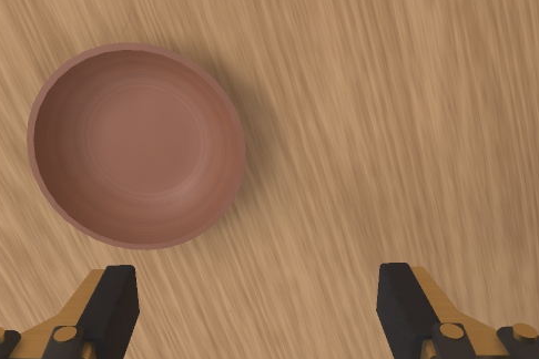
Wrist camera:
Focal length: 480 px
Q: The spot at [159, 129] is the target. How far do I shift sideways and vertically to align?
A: Move the gripper 4.6cm to the left and 1.4cm up.
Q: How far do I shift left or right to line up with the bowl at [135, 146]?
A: Close to 5.7cm to the left.
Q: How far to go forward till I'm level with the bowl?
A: Roughly 10.6cm.
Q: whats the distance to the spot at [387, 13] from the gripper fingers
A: Something like 14.1cm.
